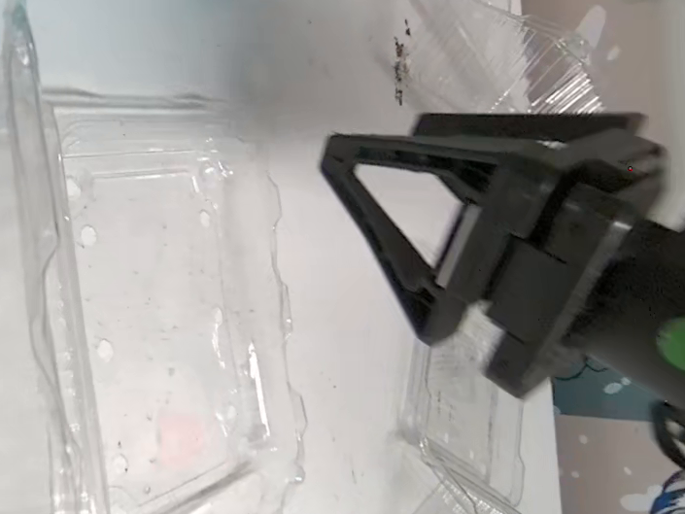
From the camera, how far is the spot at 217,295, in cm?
32.0 centimeters

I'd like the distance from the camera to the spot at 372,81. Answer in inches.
18.9 inches

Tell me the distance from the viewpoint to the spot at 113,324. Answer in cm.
26.0 centimeters

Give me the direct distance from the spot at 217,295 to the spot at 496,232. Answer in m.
0.144 meters

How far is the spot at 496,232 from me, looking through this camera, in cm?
22.2 centimeters

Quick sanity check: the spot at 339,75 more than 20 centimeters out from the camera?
yes

